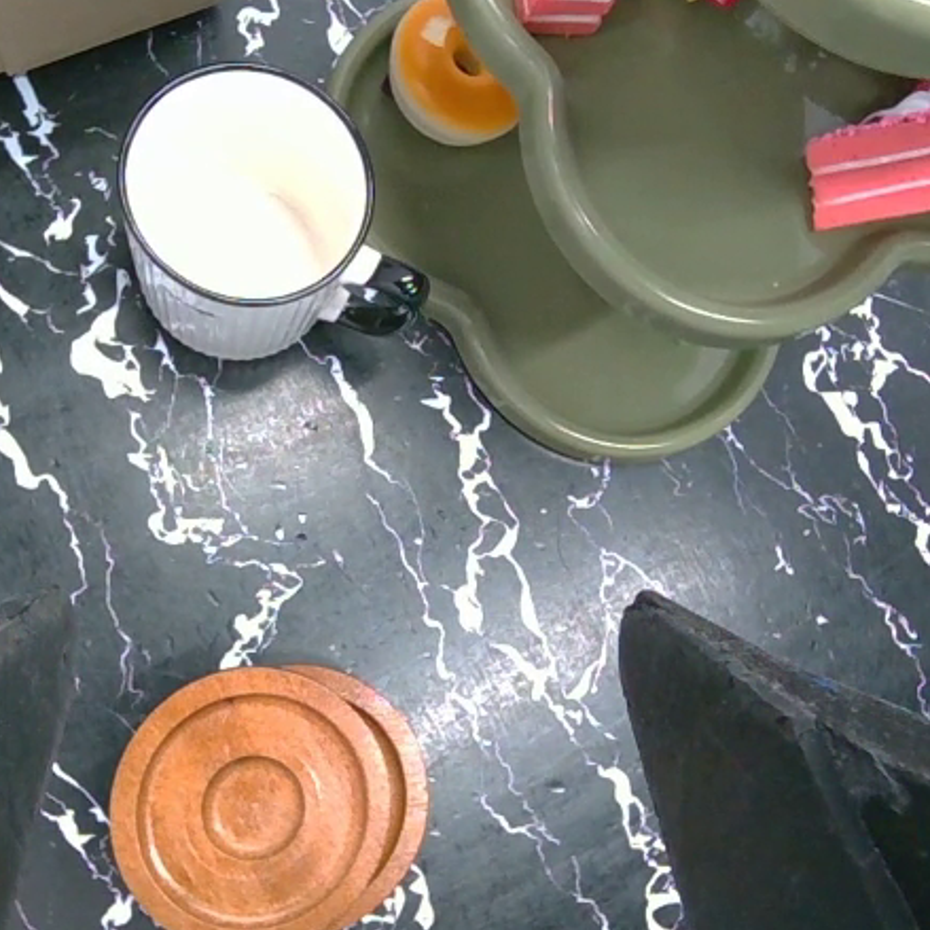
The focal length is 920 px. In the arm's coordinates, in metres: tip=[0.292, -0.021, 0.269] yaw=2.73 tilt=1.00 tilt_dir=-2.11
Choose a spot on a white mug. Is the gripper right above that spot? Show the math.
White mug: at (246, 179)
Where the gripper would land: (238, 592)
Gap right in the picture: about -0.006 m
Gap up in the picture: about 0.144 m
Picture right, in the arm's axes = (cos(yaw), sin(yaw)) = (cos(2.73), sin(2.73)) = (-0.916, 0.400)
Picture up, in the arm's axes = (-sin(yaw), cos(yaw)) = (-0.400, -0.916)
Move = gap right * picture right + gap up * picture up = -0.006 * (-0.916, 0.400) + 0.144 * (-0.400, -0.916) = (-0.052, -0.134) m
Target = tip + move = (0.292, -0.021) + (-0.052, -0.134) = (0.240, -0.155) m
Length of the move = sqrt((-0.052)^2 + (-0.134)^2) = 0.144 m
Lined up (within 0.02 m)? 0.144 >= 0.02, so no
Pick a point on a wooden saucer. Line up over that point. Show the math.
Wooden saucer: at (253, 787)
Where the gripper would land: (238, 592)
Gap right in the picture: about 0.004 m
Gap up in the picture: about -0.077 m
Picture right, in the arm's axes = (cos(yaw), sin(yaw)) = (cos(2.73), sin(2.73)) = (-0.916, 0.400)
Picture up, in the arm's axes = (-sin(yaw), cos(yaw)) = (-0.400, -0.916)
Move = gap right * picture right + gap up * picture up = 0.004 * (-0.916, 0.400) + (-0.077) * (-0.400, -0.916) = (0.027, 0.072) m
Target = tip + move = (0.292, -0.021) + (0.027, 0.072) = (0.319, 0.051) m
Length of the move = sqrt(0.027^2 + 0.072^2) = 0.077 m
Lined up already (within 0.02 m)? 0.077 >= 0.02, so no
